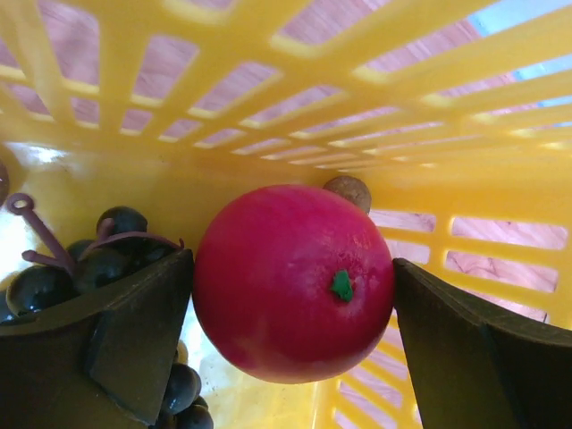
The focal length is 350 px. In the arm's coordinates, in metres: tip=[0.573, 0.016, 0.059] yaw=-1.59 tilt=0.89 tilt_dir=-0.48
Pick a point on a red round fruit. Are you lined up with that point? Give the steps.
Red round fruit: at (273, 252)
Spot straight below the gripper: (289, 261)
Error right in the picture: about -0.021 m
Error up in the picture: about 0.011 m
Picture right, in the arm's axes = (cos(yaw), sin(yaw)) = (cos(-1.59), sin(-1.59)) = (-0.019, -1.000)
Picture up, in the arm's axes = (-sin(yaw), cos(yaw)) = (1.000, -0.019)
Move = error right * picture right + error up * picture up = -0.021 * (-0.019, -1.000) + 0.011 * (1.000, -0.019) = (0.011, 0.021) m
Target = tip + move = (0.573, 0.016) + (0.011, 0.021) = (0.584, 0.037) m
Length of the move = sqrt(0.011^2 + 0.021^2) = 0.024 m
Lined up (within 0.02 m)? 0.024 >= 0.02, so no
